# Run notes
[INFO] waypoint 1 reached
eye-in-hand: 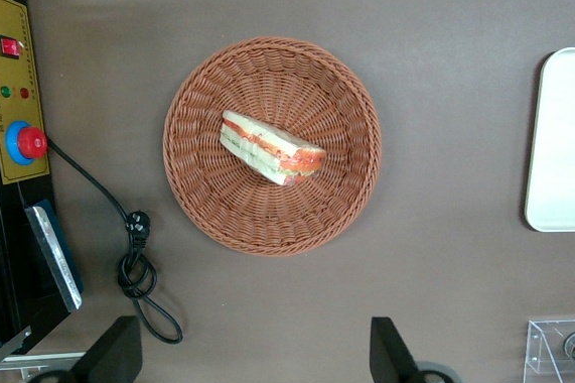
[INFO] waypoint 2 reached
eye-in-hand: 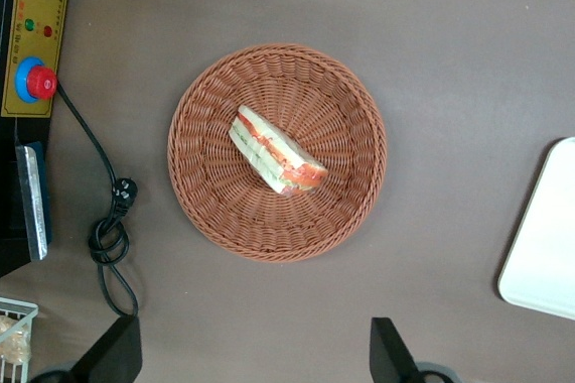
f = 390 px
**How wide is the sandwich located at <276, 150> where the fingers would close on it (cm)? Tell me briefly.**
5.6 cm, roughly.

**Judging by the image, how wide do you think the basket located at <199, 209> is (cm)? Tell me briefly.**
Somewhere near 29.2 cm.

